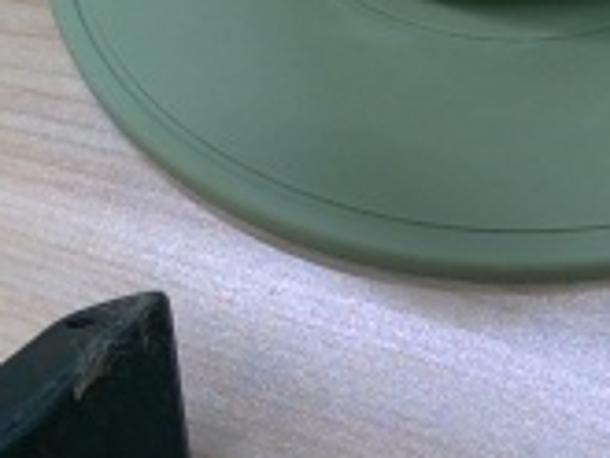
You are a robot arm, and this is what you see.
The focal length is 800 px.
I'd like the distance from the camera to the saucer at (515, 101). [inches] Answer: 4.6 inches.
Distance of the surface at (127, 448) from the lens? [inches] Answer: 3.2 inches.
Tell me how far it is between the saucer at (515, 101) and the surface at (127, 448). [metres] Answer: 0.072 metres.
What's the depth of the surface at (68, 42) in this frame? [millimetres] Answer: 138 millimetres.
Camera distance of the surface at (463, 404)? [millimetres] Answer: 99 millimetres.
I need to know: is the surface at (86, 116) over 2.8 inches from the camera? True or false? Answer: True.
